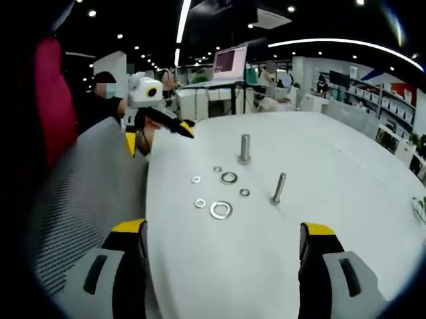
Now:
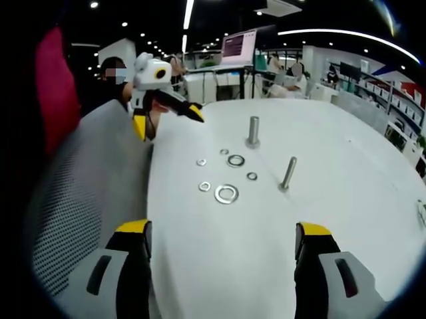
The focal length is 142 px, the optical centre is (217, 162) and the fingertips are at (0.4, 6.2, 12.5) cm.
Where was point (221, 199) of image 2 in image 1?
[217, 215]
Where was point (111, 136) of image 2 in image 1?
[109, 153]
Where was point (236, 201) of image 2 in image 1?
[230, 216]
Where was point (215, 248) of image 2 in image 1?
[212, 261]
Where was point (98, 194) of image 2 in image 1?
[97, 210]
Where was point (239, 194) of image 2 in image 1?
[233, 210]
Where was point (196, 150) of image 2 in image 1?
[189, 168]
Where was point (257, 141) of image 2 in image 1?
[249, 158]
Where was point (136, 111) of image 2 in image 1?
[128, 128]
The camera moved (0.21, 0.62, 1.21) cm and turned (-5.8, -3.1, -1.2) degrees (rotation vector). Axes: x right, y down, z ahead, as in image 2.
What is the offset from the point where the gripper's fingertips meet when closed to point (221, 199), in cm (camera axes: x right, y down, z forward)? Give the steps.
In image 1: (217, 215)
Lens distortion: small
With the camera's turn undone = (217, 215) rotated by (5.8, 3.1, 1.2) degrees = (224, 199)
Shift in x = 224 - 221 = 3 px, too small to triangulate
Depth by eye ~ 20.1 cm
Right of the camera ~ 0.6 cm
Down from the camera ~ 5.4 cm
From the fingertips = (right, down, depth) - fingertips = (0.6, 5.4, 20.1) - (0.4, 6.2, 12.5) = (0.2, -0.8, 7.6) cm
Between the fingers? no
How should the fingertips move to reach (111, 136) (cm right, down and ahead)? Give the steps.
In image 1: (109, 153)
Lens distortion: too large to triangulate
Depth by eye ~ 19.6 cm
Right of the camera ~ -18.9 cm
Down from the camera ~ -4.6 cm
From the fingertips = (right, down, depth) - fingertips = (-18.9, -4.6, 19.6) - (0.4, 6.2, 12.5) = (-19.3, -10.8, 7.1) cm
Between the fingers? no
